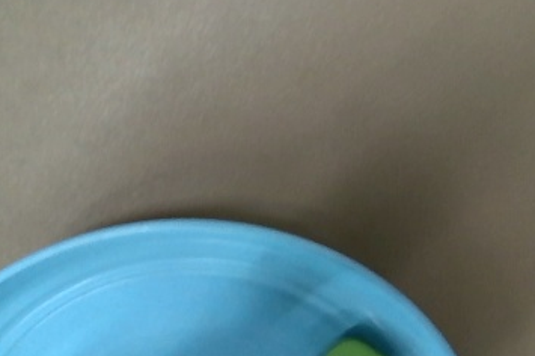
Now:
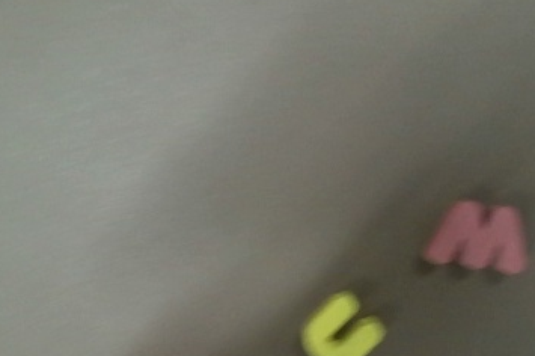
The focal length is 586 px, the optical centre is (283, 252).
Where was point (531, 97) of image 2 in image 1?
out of view
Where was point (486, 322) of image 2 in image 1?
out of view
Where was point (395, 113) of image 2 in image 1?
out of view
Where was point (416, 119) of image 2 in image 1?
out of view
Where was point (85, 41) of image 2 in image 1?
out of view
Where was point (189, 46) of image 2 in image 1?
out of view
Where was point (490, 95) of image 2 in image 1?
out of view
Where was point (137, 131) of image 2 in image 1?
out of view
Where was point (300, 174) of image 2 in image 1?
out of view
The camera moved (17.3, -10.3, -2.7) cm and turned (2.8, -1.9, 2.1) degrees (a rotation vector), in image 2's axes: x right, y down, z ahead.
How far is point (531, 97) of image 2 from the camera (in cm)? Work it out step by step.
Match in image 1: out of view, so can't triangulate
Depth ≈ 21.1 cm
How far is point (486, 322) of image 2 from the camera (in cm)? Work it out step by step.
Match in image 1: out of view, so can't triangulate
Depth ≈ 22.5 cm
